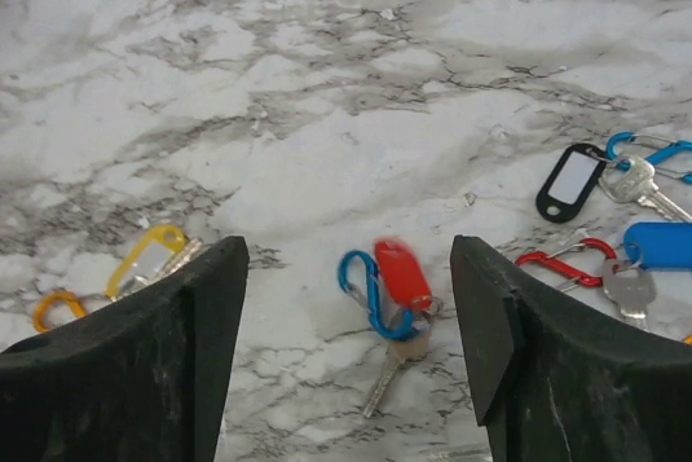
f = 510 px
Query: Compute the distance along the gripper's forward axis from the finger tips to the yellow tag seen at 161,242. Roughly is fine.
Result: 72 mm
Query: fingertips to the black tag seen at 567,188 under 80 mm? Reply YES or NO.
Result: NO
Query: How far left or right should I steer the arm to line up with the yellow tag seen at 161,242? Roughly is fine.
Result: Left 107 mm
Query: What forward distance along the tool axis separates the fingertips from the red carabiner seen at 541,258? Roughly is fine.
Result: 44 mm
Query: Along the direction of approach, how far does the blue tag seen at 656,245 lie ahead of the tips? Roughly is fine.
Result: 44 mm
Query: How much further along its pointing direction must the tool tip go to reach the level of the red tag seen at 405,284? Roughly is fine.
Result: 34 mm
